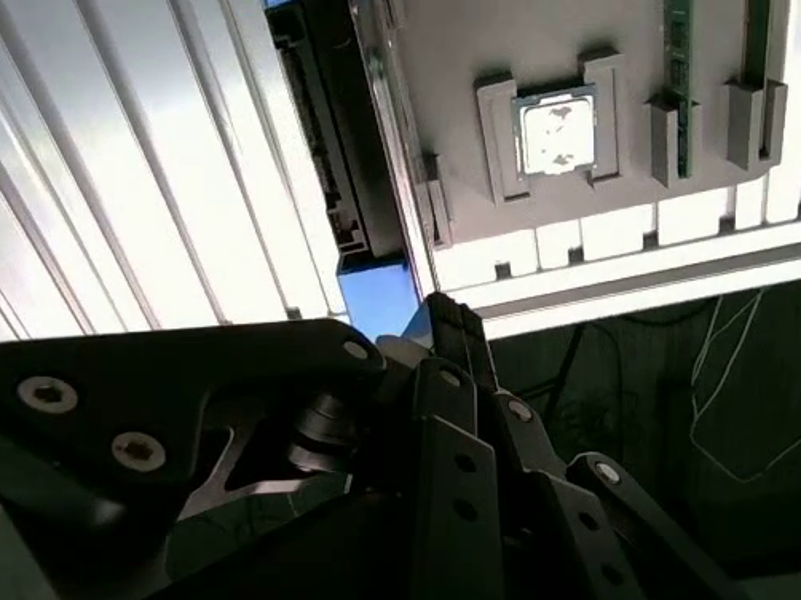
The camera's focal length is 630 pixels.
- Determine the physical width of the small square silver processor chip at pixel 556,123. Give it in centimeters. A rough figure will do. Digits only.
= 3
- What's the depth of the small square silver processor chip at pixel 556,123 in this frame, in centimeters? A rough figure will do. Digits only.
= 28
